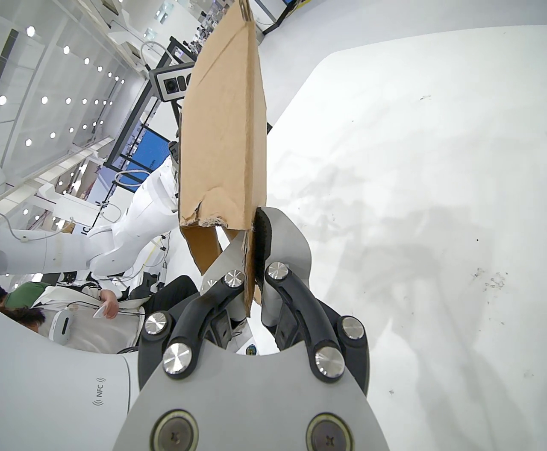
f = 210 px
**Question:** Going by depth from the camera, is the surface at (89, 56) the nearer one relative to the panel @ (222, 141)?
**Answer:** No.

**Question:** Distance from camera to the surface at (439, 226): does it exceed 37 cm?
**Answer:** No.

